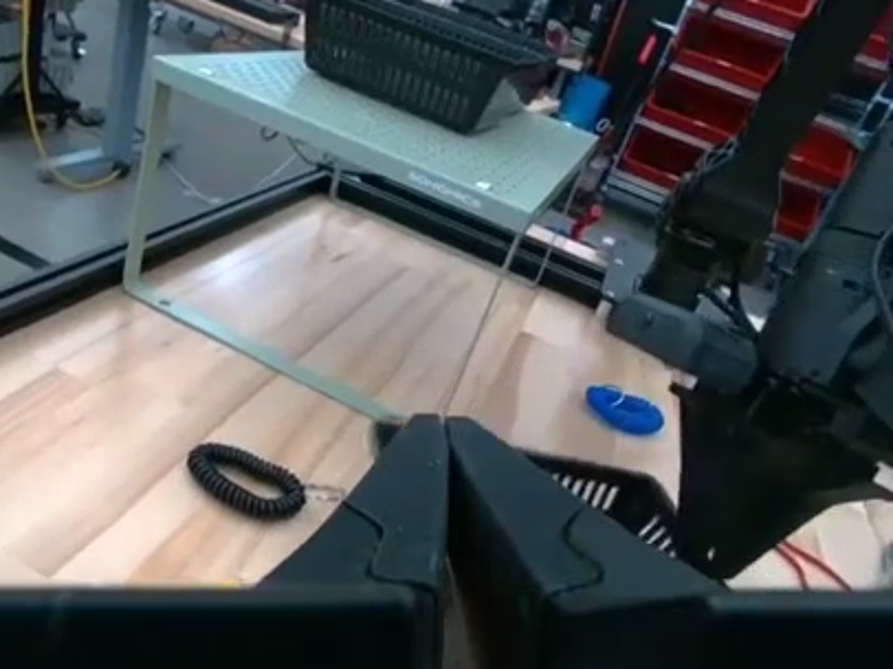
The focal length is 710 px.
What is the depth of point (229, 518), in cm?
33.0
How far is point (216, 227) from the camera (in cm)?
57.8
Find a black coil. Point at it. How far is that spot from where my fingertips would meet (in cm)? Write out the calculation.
Where the fingertips would meet: pixel (445, 454), depth ≈ 11.0 cm
Black coil: pixel (269, 509), depth ≈ 33.4 cm
Forward = object depth - fingertip depth = 33.4 - 11.0 = 22.4 cm
Right of the fingertips ≈ -6.2 cm
Down from the fingertips ≈ 6.5 cm
Straight-line distance = sqrt(forward^2 + right^2 + down^2) = sqrt(22.4^2 + (-6.2)^2 + 6.5^2) = 24.1 cm
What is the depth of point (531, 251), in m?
0.72
